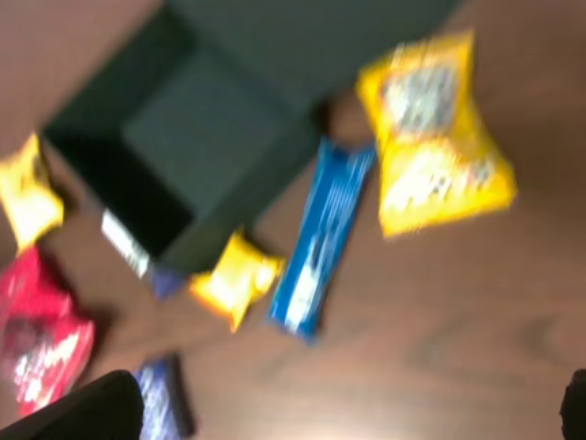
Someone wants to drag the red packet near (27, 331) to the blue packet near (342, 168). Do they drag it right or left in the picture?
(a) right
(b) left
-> a
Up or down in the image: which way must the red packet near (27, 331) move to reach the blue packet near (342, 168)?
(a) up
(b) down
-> a
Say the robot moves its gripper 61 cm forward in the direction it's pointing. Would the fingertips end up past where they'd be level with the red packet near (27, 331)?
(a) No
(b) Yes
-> b
